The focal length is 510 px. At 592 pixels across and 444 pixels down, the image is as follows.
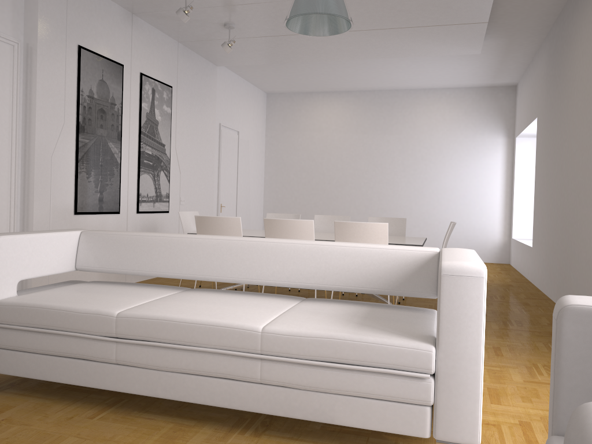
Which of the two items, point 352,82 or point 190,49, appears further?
point 352,82

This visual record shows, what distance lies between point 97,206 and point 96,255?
2.67 metres

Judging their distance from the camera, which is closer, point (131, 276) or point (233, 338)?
point (233, 338)

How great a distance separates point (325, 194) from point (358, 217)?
2.87 ft

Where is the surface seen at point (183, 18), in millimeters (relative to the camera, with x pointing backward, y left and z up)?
(-5429, 1191, 2045)

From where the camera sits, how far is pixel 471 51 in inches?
289

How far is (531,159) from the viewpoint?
977 centimetres

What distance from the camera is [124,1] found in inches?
231

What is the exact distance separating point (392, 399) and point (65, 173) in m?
4.32

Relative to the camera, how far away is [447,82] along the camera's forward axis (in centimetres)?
994

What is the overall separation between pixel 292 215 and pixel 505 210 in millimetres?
5356

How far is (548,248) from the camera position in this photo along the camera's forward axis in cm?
648

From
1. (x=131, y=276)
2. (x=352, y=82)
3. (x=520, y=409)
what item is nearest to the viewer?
(x=520, y=409)

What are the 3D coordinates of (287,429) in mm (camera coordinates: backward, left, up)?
(-2430, 40, -1033)

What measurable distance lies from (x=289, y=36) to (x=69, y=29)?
2851 mm

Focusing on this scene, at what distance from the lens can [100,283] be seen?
3.28 metres

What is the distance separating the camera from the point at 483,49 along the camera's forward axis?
781 cm

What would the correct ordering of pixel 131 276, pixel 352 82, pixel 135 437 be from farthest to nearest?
1. pixel 352 82
2. pixel 131 276
3. pixel 135 437

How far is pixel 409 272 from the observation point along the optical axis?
272 centimetres

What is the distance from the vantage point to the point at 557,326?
4.40 feet

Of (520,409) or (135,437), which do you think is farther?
(520,409)

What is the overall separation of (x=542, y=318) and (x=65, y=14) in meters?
5.66

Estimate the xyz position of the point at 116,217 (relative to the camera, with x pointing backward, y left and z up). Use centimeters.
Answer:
(-609, 213, -8)
